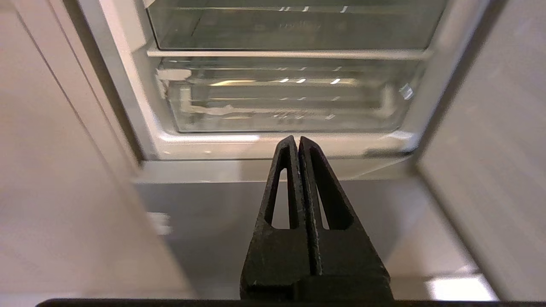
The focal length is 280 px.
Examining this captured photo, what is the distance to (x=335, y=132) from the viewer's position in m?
0.52

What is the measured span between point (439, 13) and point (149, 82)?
1.492 feet

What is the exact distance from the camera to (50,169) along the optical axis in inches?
20.85

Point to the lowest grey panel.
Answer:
[238,221]

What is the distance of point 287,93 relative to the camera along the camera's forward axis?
0.48 metres

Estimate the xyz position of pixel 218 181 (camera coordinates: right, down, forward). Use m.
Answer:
(-0.102, 0.048, 0.511)

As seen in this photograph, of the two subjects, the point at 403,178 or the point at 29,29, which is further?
the point at 403,178

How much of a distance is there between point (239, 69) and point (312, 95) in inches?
5.25

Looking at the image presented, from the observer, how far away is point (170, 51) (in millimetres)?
418

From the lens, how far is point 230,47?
16.48 inches

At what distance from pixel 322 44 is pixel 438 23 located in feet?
0.57

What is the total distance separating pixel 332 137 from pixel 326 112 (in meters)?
0.05

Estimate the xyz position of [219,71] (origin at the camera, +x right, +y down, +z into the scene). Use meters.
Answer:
(-0.087, -0.135, 0.444)

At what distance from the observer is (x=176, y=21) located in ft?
1.29

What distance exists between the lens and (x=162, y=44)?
413 millimetres

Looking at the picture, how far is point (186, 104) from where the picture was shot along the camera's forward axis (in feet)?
1.55
